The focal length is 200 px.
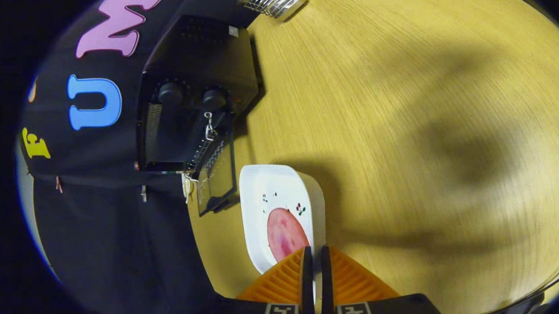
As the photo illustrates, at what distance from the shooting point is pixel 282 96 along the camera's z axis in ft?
0.88

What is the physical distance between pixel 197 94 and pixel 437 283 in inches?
15.17

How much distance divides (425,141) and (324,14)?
24.1cm

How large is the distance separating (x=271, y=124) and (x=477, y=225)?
28.2 cm

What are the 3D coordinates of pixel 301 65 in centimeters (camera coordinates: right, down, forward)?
(2.3, -14.0, 24.3)

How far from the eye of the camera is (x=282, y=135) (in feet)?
0.89

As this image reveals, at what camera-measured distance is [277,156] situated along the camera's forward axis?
0.28m

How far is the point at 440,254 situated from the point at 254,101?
335 millimetres

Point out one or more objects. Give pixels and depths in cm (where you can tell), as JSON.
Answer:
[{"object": "white plate", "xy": [254, 185]}, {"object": "black toaster oven", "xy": [195, 92], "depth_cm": 25.0}]

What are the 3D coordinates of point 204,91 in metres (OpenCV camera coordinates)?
(-0.109, -0.104, 0.256)

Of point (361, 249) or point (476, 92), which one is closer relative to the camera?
point (476, 92)

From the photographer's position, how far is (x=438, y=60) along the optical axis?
0.12 m

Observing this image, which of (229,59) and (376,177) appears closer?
(376,177)

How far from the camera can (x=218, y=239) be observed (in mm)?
500

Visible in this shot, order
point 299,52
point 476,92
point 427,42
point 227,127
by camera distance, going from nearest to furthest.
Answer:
point 476,92 → point 427,42 → point 299,52 → point 227,127

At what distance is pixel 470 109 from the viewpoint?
0.10 metres

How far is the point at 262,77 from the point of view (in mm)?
297

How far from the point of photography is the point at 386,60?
160mm
